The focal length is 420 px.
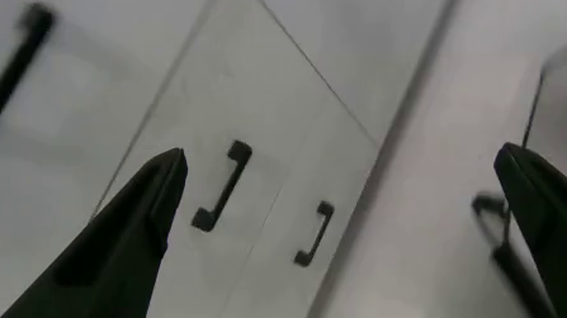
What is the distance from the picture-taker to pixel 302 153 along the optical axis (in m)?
0.548

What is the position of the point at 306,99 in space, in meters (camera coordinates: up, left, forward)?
(0.073, -0.030, 0.527)

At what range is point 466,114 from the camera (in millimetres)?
841

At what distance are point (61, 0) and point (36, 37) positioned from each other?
0.031 m

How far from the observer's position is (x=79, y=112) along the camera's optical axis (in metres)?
0.326

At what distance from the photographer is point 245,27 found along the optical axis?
0.429 m

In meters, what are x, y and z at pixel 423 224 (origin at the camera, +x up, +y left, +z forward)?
(-0.127, -0.268, 0.777)

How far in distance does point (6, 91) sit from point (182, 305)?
0.274 m

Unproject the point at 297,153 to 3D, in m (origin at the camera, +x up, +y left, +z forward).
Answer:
(0.006, -0.019, 0.539)

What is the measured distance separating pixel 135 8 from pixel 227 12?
3.74 inches

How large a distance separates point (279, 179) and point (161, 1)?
25.0cm

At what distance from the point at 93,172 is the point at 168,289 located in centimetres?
15.9

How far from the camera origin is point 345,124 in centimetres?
60.6

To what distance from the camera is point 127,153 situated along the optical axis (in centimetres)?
36.3

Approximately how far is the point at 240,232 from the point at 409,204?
1.426 ft

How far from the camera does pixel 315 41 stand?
0.513 metres

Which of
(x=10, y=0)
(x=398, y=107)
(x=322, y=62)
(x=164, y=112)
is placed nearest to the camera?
(x=10, y=0)

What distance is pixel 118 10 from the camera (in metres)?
0.330

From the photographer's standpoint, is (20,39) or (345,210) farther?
(345,210)

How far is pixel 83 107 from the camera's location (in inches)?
12.87

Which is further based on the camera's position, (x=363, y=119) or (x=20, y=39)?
(x=363, y=119)

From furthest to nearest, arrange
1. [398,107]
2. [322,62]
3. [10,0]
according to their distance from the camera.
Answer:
[398,107] → [322,62] → [10,0]

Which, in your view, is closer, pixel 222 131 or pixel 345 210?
pixel 222 131
